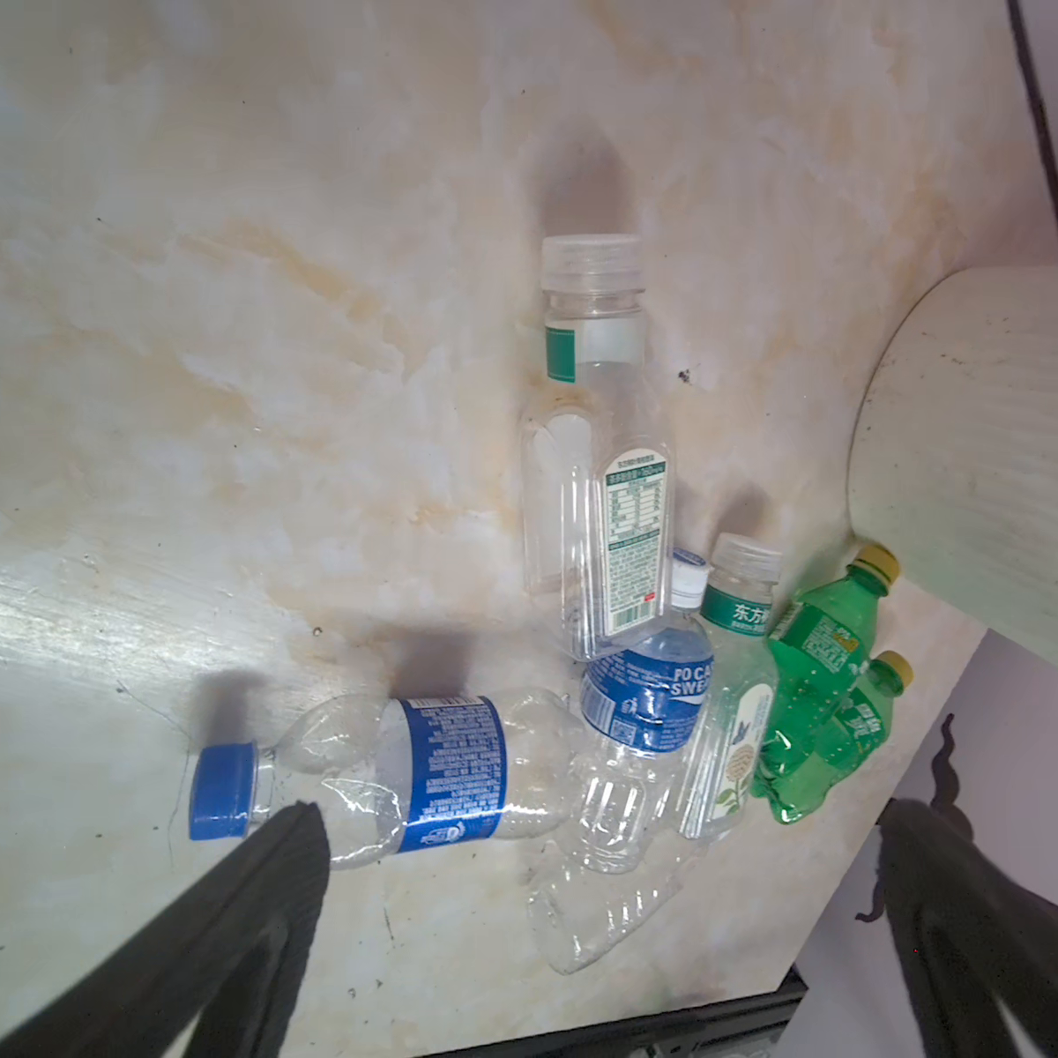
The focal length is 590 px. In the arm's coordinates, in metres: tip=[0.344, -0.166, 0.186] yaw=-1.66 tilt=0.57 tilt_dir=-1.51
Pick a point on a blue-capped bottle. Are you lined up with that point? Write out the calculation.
Blue-capped bottle: at (644, 685)
Where the gripper would land: (346, 488)
Offset right in the image: about 0.112 m
Offset up in the image: about -0.104 m
Image right, in the arm's axes = (cos(yaw), sin(yaw)) = (cos(-1.66), sin(-1.66)) = (-0.089, -0.996)
Image up, in the arm's axes = (-sin(yaw), cos(yaw)) = (0.996, -0.089)
Move = offset right * image right + offset up * image up = 0.112 * (-0.089, -0.996) + (-0.104) * (0.996, -0.089) = (-0.114, -0.102) m
Target = tip + move = (0.344, -0.166) + (-0.114, -0.102) = (0.230, -0.268) m
Length of the move = sqrt((-0.114)^2 + (-0.102)^2) = 0.153 m
Lined up (within 0.02 m)? 0.153 >= 0.02, so no
